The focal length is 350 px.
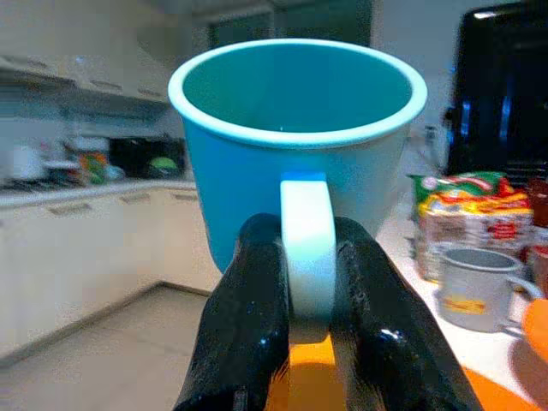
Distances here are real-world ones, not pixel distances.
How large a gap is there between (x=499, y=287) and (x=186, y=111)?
1.326 feet

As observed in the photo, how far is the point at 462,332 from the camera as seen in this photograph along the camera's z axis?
1.286 feet

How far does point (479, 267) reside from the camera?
0.377 m

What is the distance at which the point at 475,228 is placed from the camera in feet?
1.607

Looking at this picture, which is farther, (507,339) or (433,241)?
(433,241)

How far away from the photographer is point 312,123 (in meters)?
0.156

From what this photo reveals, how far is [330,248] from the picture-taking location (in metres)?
0.073

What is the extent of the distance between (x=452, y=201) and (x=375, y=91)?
464 mm

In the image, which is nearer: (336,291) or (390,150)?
(336,291)

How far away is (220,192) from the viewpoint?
0.345 feet

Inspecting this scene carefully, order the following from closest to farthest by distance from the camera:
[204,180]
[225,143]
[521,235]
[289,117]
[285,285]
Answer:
[285,285]
[225,143]
[204,180]
[289,117]
[521,235]

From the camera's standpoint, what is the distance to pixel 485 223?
48.5cm

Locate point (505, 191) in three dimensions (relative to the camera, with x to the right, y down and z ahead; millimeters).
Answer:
(343, -15, 516)

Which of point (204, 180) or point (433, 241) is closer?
point (204, 180)

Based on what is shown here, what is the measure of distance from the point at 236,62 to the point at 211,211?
0.059 m

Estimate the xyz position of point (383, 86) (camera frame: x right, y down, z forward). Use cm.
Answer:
(3.8, -4.1, 12.3)

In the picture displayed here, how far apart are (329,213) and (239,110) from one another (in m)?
0.082

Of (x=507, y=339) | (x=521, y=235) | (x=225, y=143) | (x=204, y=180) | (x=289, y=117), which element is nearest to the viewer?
(x=225, y=143)

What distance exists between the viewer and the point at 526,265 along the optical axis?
1.559ft

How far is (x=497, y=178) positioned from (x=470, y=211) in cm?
11.1

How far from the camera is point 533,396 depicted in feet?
0.953

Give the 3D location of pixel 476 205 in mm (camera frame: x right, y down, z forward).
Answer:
(295, 6, 508)

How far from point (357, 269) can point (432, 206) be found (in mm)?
508
